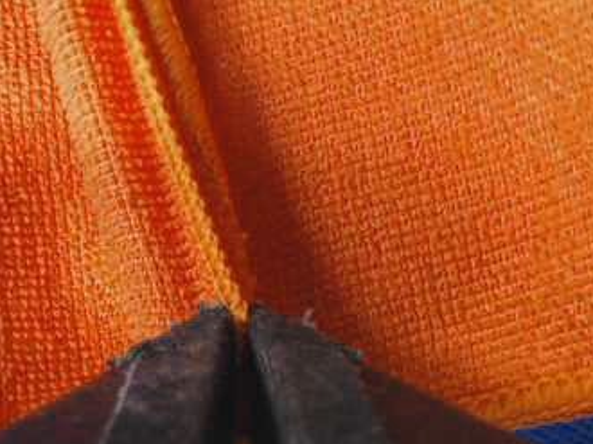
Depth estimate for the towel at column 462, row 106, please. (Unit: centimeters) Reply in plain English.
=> It's roughly 18.9 cm from the lens.
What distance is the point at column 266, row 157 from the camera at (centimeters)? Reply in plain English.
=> I'd estimate 19.0 cm.
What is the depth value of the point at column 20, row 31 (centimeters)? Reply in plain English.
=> Estimated at 19.3 cm.
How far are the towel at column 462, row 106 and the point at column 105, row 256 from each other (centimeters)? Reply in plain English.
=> They're about 6.1 cm apart.
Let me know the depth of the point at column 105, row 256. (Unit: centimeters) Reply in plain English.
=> Roughly 18.3 cm.
